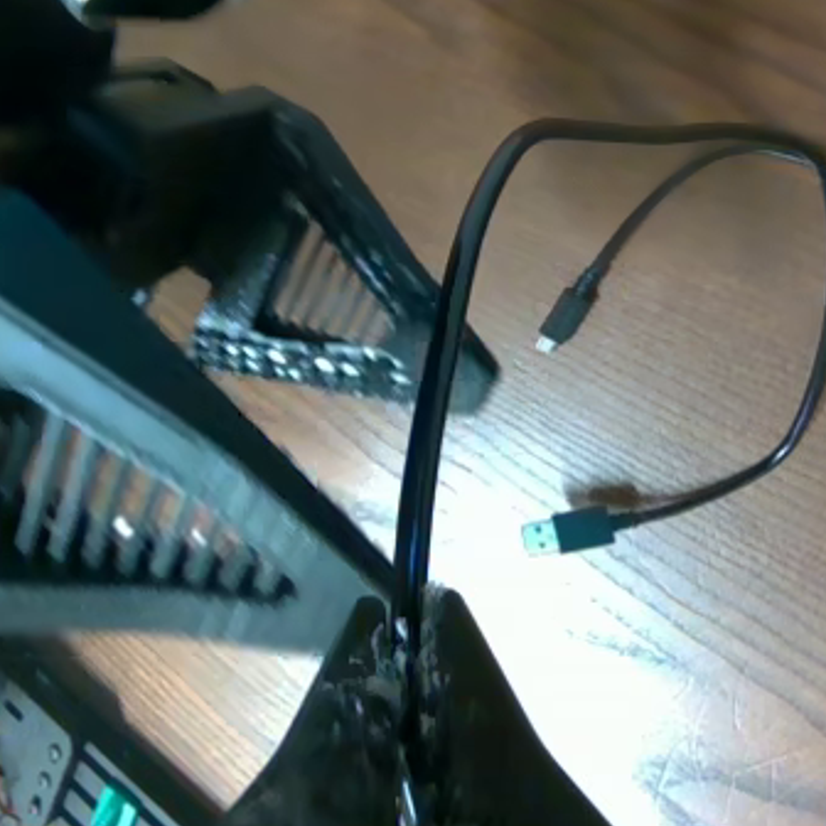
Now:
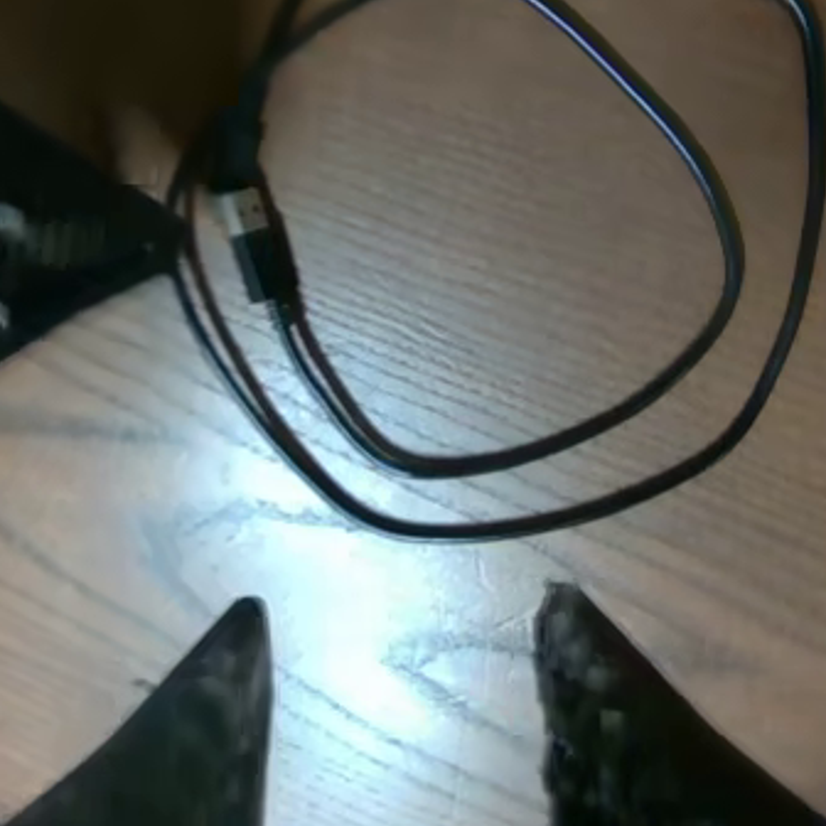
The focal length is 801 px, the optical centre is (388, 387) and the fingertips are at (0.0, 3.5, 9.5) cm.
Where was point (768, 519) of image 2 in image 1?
out of view
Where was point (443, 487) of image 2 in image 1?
[712, 633]
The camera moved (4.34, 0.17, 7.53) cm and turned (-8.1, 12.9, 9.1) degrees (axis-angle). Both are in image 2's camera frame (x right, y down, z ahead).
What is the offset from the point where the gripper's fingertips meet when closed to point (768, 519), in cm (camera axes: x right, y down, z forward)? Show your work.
Match in image 1: out of view, so can't triangulate
Depth ≈ 23.3 cm
Right of the camera = (x - centre x) * depth / focal length = (768 - 388) * 23.3 / 801 = 11.1 cm
Down from the camera = (y - centre y) * depth / focal length = (519 - 387) * 23.3 / 801 = 3.8 cm
From the fingertips = (right, down, depth) - fingertips = (11.1, 3.8, 23.3) - (0.0, 3.5, 9.5) = (11.1, 0.3, 13.8) cm
Between the fingers? no
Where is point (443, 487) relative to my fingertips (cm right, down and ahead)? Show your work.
Match in image 1: (712, 633)
Lens distortion: small
Without the rotation = (712, 633) rotated by (8.1, -12.9, -9.1) degrees = (534, 467)
Disparity in x = 534 - 443 = 91 px
Pixels from centre = 534 - 388 = 146 px
Depth = (focal length * move right - pixels from centre * move ahead) / disparity = (801 * 4.34 - 146 * 7.53) / 91 = (3476.34 - 1099.38) / 91 = 2376.96 / 91 = 26.1 cm
Right of the camera = (x - centre x) * depth / focal length = (443 - 388) * 26.1 / 801 = 1.8 cm
Down from the camera = (y - centre y) * depth / focal length = (487 - 387) * 26.1 / 801 = 3.3 cm
From the fingertips = (right, down, depth) - fingertips = (1.8, 3.3, 26.1) - (0.0, 3.5, 9.5) = (1.8, -0.2, 16.6) cm
Between the fingers? no
